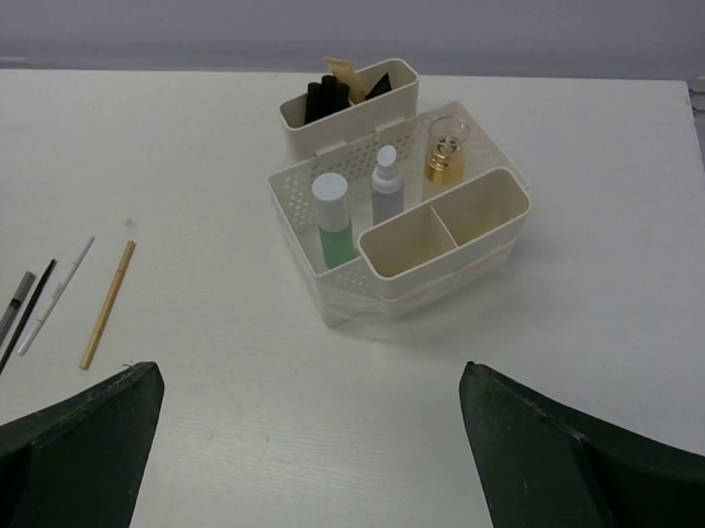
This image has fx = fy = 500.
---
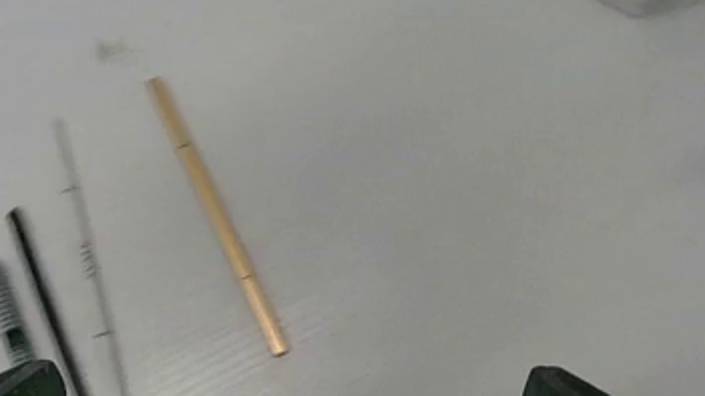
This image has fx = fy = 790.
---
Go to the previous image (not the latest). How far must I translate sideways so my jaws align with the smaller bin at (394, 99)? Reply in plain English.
3.0 inches right, approximately.
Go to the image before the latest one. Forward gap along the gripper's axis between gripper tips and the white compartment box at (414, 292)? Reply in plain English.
About 7.4 inches along the axis.
